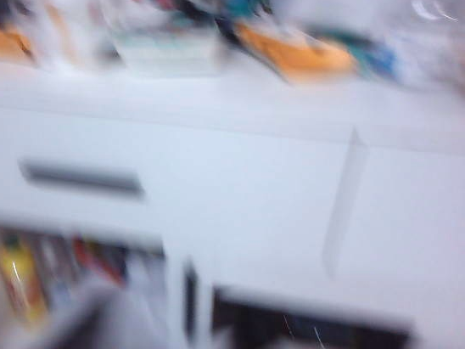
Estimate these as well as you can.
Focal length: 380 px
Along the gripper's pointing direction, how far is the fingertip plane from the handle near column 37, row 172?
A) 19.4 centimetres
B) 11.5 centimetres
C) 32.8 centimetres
C) 32.8 centimetres

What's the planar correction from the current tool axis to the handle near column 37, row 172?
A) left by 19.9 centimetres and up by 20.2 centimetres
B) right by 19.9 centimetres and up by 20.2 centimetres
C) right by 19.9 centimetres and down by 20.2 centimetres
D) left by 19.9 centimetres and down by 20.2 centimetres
D) left by 19.9 centimetres and down by 20.2 centimetres

